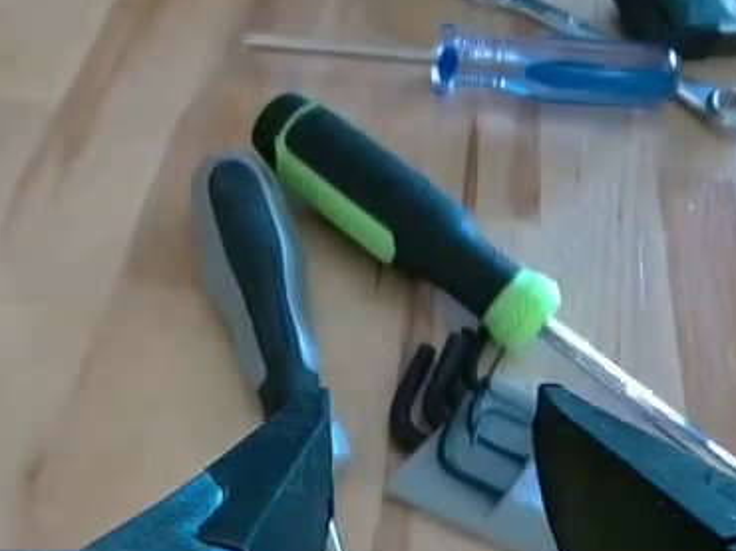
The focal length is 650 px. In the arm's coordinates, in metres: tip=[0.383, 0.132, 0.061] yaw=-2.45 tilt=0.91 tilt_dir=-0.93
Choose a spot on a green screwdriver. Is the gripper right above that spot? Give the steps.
Green screwdriver: at (396, 223)
Going straight down, the gripper lands at: (402, 514)
Gap right in the image ≈ -0.002 m
Gap up in the image ≈ 0.079 m
Image right, in the arm's axes = (cos(yaw), sin(yaw)) = (cos(-2.45), sin(-2.45)) = (-0.770, -0.638)
Image up, in the arm's axes = (-sin(yaw), cos(yaw)) = (0.638, -0.770)
Move = gap right × image right + gap up × image up = -0.002 × (-0.770, -0.638) + 0.079 × (0.638, -0.770) = (0.052, -0.060) m
New position = tip + move = (0.383, 0.132) + (0.052, -0.060) = (0.435, 0.072) m
Distance to move = √(0.052² + (-0.060)²) = 0.079 m
Lined up (within 0.02 m)? 0.079 ≥ 0.02, so no
